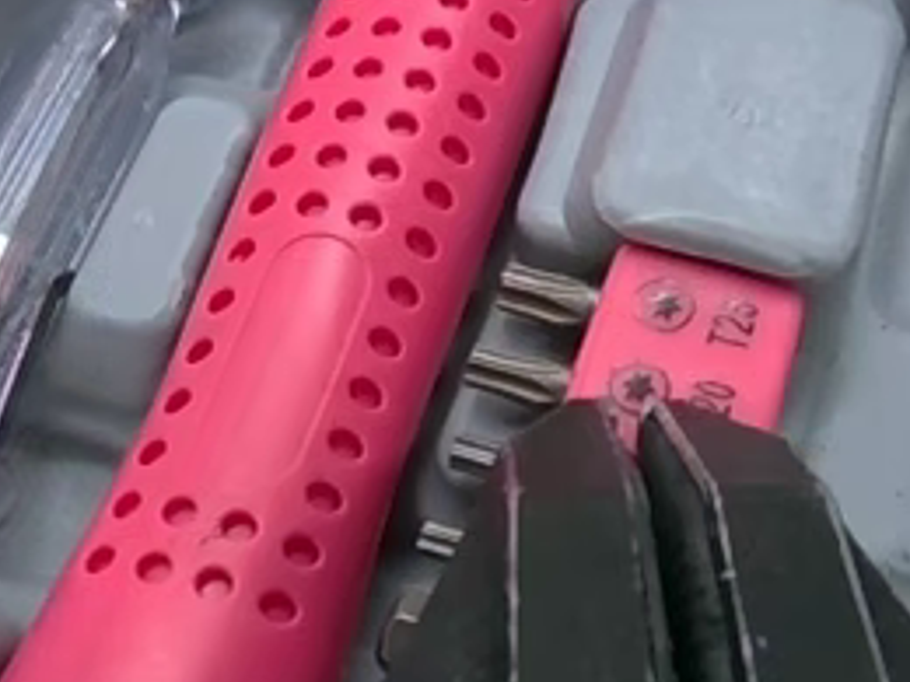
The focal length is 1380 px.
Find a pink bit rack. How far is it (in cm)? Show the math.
Location: (708, 341)
Endpoints: (590, 318), (791, 363)
Size in the image = √((791 - 590)² + (363 - 318)²) = 206 px
True size ≈ 1.6 cm
Depth = focal length × true size / size in the image = 1380 × 1.6 / 206 = 10.7 cm
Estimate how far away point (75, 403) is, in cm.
11.8
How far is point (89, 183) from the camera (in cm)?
12.4
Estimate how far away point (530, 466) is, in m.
0.090
